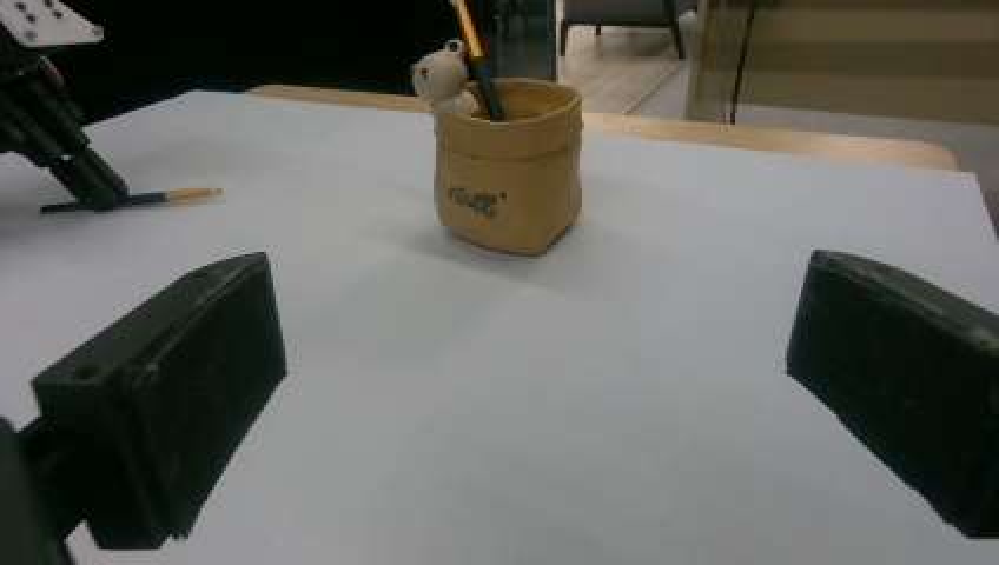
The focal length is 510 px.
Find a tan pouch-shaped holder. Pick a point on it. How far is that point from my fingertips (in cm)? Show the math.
Where the fingertips would meet: pixel (538, 321), depth ≈ 11.2 cm
Tan pouch-shaped holder: pixel (507, 191), depth ≈ 26.2 cm
Forward = object depth − fingertip depth = 26.2 − 11.2 = 15.0 cm
Right of the fingertips ≈ -0.4 cm
Down from the fingertips ≈ -5.5 cm
Straight-line distance = √(forward² + right² + down²) = √(15.0² + (-0.4)² + (-5.5)²) = 16.0 cm
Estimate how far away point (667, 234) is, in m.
0.288
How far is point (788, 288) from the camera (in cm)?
23.8
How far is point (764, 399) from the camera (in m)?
0.189
